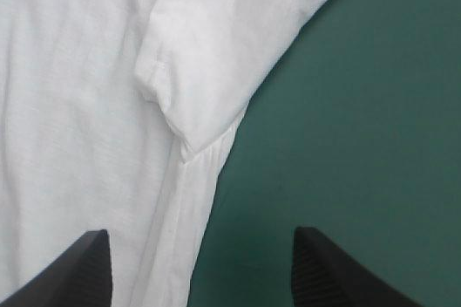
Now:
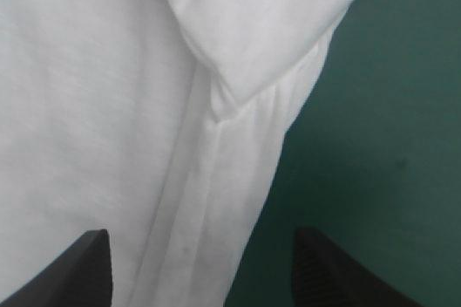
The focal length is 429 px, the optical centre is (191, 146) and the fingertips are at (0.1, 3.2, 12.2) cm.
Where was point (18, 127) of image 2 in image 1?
[74, 180]
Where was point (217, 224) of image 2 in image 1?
[186, 216]
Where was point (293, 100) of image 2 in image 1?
[221, 153]
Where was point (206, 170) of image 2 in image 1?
[179, 187]
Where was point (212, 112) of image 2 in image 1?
[181, 158]
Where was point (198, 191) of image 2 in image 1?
[176, 199]
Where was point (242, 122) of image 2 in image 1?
[197, 162]
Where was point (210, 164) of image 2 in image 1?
[182, 184]
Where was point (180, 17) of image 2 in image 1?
[165, 113]
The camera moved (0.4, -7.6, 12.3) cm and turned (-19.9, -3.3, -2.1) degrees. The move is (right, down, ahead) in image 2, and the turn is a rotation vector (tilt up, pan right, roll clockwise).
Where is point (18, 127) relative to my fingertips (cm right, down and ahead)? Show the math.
Same point in image 1: (74, 180)
Lens distortion: small
Corrected for the turn = (74, 180) rotated by (19.9, 3.3, 2.1) degrees = (98, 25)
Parallax in y = 25 - 127 = -102 px
Pixels from centre = 25 - 146 = -121 px
Depth = (focal length × move down - pixels from centre × move ahead) / parallax = (429 × (-7.6) - (-121) × 12.3) / (-102) = (-3260.4 - (-1488.3)) / (-102) = -1772.1 / (-102) = 17.4 cm
Right of the camera = (x - centre x) × depth / focal length = (18 - 191) × 17.4 / 429 = -7.0 cm
Down from the camera = (y - centre y) × depth / focal length = (127 - 146) × 17.4 / 429 = -0.8 cm
Offset = (right, down, depth) - fingertips = (-7.0, -0.8, 17.4) - (0.1, 3.2, 12.2) = (-7.1, -4.0, 5.2) cm
Between the fingers? no
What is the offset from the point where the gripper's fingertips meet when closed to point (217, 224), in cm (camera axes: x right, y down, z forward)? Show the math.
Same point in image 1: (186, 216)
Lens distortion: small
Corrected for the turn = (186, 216) rotated by (19.9, 3.3, 2.1) degrees = (211, 66)
Parallax in y = 66 - 224 = -158 px
Pixels from centre = 66 - 146 = -80 px
Depth = (focal length × move down - pixels from centre × move ahead) / parallax = (429 × (-7.6) - (-80) × 12.3) / (-158) = (-3260.4 - (-984)) / (-158) = -2276.4 / (-158) = 14.4 cm
Right of the camera = (x - centre x) × depth / focal length = (217 - 191) × 14.4 / 429 = 0.9 cm
Down from the camera = (y - centre y) × depth / focal length = (224 - 146) × 14.4 / 429 = 2.6 cm
Offset = (right, down, depth) - fingertips = (0.9, 2.6, 14.4) - (0.1, 3.2, 12.2) = (0.8, -0.6, 2.2) cm
Between the fingers? no
